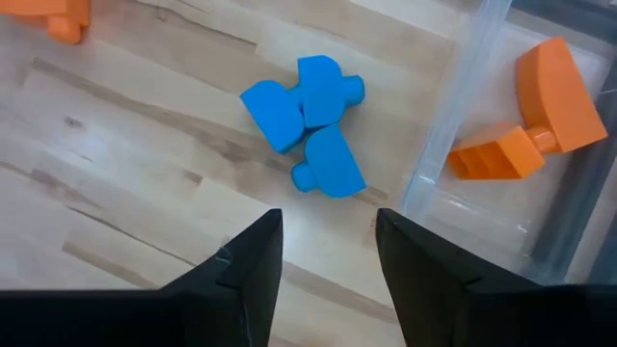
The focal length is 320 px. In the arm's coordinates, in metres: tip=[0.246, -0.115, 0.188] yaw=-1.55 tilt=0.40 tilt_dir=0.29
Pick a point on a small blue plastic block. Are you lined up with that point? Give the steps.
Small blue plastic block: pixel (329, 170)
Where the gripper would land: (340, 197)
Offset right in the image ≈ -0.010 m
Offset up in the image ≈ 0.024 m
Image right, in the arm's axes = (cos(yaw), sin(yaw)) = (cos(-1.55), sin(-1.55)) = (0.021, -1.000)
Image up, in the arm's axes = (-sin(yaw), cos(yaw)) = (1.000, 0.021)
Move = offset right × image right + offset up × image up = -0.010 × (0.021, -1.000) + 0.024 × (1.000, 0.021) = (0.024, 0.011) m
Target = tip + move = (0.246, -0.115) + (0.024, 0.011) = (0.270, -0.104) m
Length of the move = √(0.024² + 0.011²) = 0.026 m
Lined up (within 0.02 m)? 0.026 ≥ 0.02, so no
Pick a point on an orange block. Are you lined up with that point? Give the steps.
Orange block: pixel (63, 22)
Where the gripper would land: (340, 197)
Offset right in the image ≈ -0.272 m
Offset up in the image ≈ 0.170 m
Image right, in the arm's axes = (cos(yaw), sin(yaw)) = (cos(-1.55), sin(-1.55)) = (0.021, -1.000)
Image up, in the arm's axes = (-sin(yaw), cos(yaw)) = (1.000, 0.021)
Move = offset right × image right + offset up × image up = -0.272 × (0.021, -1.000) + 0.170 × (1.000, 0.021) = (0.164, 0.276) m
Target = tip + move = (0.246, -0.115) + (0.164, 0.276) = (0.410, 0.161) m
Length of the move = √(0.164² + 0.276²) = 0.321 m
Lined up (within 0.02 m)? 0.321 ≥ 0.02, so no
